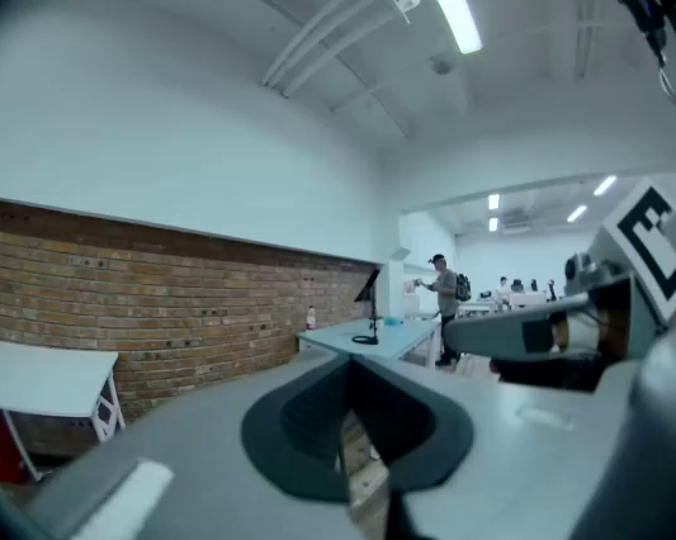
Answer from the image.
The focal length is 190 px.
### Now determine: the spot at pixel (x=202, y=309) or the spot at pixel (x=392, y=147), which is farther from the camera?
the spot at pixel (x=392, y=147)

### Is distance camera to the spot at pixel (x=466, y=140) smaller than 3 feet?
no

### How far from the camera would you say the spot at pixel (x=320, y=340) is?
4.4 feet

### I need the actual distance from the spot at pixel (x=447, y=174) to the spot at pixel (x=392, y=147), not the on-screen one.
3.2 feet

### Depth-wise, which is further back, the spot at pixel (x=447, y=174) or the spot at pixel (x=218, y=150)?
the spot at pixel (x=447, y=174)

